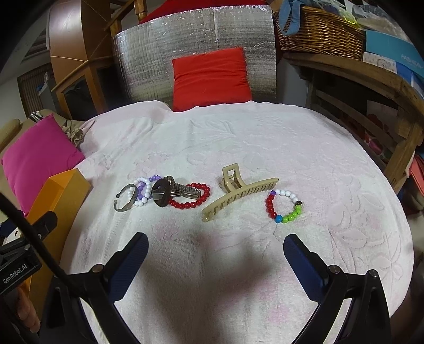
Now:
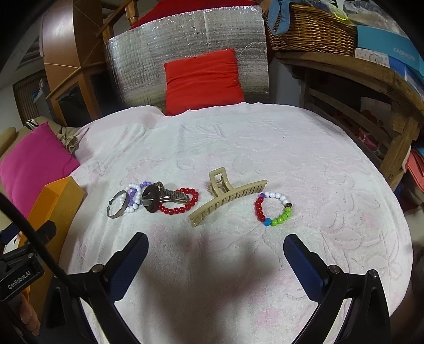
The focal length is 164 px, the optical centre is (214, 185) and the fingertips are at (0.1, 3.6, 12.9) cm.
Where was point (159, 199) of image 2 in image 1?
[169, 193]
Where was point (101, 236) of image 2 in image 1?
[107, 229]
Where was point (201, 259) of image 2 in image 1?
[213, 255]
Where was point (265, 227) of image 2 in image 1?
[277, 224]
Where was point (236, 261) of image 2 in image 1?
[248, 257]
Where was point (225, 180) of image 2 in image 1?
[238, 176]
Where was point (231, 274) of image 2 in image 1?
[242, 270]
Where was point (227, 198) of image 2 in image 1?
[239, 194]
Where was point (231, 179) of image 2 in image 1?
[242, 175]
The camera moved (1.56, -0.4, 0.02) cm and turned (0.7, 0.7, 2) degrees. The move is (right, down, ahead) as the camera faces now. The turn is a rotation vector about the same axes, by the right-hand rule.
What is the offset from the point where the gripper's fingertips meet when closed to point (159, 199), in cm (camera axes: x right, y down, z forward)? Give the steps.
Same point in image 1: (169, 193)
Lens distortion: small
Corrected for the turn = (169, 193) rotated by (-0.7, -0.7, -2) degrees = (167, 197)
Disparity in x = 167 - 159 = 8 px, too small to triangulate
Estimated depth ~ 25.0 cm
Right of the camera ~ -8.8 cm
Down from the camera ~ 2.2 cm
From the fingertips = (right, down, depth) - fingertips = (-8.8, 2.2, 25.0) - (0.1, 3.6, 12.9) = (-8.9, -1.4, 12.1) cm
Would closing now pinch that exact spot? no
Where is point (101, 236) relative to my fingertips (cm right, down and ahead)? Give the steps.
Same point in image 1: (107, 229)
Lens distortion: too large to triangulate
Estimated depth ~ 23.2 cm
Right of the camera ~ -20.3 cm
Down from the camera ~ 9.0 cm
From the fingertips = (right, down, depth) - fingertips = (-20.3, 9.0, 23.2) - (0.1, 3.6, 12.9) = (-20.4, 5.4, 10.3) cm
Would closing now pinch that exact spot? no
